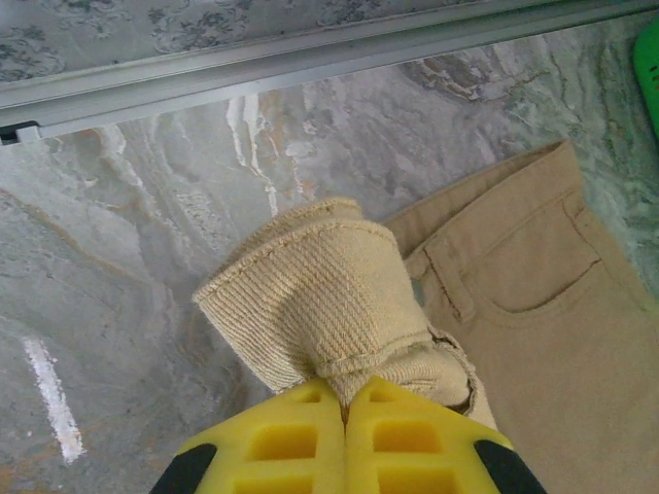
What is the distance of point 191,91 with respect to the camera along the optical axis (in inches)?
9.09

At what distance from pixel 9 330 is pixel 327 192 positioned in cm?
17.4

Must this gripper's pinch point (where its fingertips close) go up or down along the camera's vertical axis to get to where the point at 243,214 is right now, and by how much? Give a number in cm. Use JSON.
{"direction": "up", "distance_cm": 5.3}

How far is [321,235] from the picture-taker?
0.293 feet

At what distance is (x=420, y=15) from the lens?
27.8 centimetres

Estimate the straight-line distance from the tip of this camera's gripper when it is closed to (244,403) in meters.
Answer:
0.14

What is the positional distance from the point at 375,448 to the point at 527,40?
1.076 feet

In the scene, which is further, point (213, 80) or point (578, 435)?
point (578, 435)

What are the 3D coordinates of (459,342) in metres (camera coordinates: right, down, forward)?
(0.080, 0.060, 0.257)

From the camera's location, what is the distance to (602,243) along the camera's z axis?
11.81 inches

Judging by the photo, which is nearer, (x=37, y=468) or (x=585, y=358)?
(x=37, y=468)

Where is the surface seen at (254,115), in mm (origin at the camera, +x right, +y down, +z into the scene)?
(-46, -76, 233)

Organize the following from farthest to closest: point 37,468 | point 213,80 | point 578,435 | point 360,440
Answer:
point 578,435, point 213,80, point 37,468, point 360,440

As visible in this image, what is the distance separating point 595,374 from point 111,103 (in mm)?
357

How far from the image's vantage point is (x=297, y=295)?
88mm

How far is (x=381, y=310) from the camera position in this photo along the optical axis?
88 millimetres

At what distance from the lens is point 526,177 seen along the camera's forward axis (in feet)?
0.93

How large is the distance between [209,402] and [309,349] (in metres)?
0.15

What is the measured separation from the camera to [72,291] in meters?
0.20

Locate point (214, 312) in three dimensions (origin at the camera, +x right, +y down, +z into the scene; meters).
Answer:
(-0.027, 0.015, 0.092)

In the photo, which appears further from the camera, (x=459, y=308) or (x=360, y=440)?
(x=459, y=308)

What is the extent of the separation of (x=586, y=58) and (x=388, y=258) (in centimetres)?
32.3

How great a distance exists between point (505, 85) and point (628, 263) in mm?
165

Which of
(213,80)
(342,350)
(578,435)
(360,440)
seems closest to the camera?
(360,440)

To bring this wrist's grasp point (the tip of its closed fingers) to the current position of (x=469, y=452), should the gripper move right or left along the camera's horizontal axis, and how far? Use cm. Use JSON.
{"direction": "right", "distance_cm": 1.8}

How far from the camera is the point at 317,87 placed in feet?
0.81

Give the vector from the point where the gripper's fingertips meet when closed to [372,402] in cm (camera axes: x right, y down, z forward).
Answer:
(0.6, -0.6, -1.7)
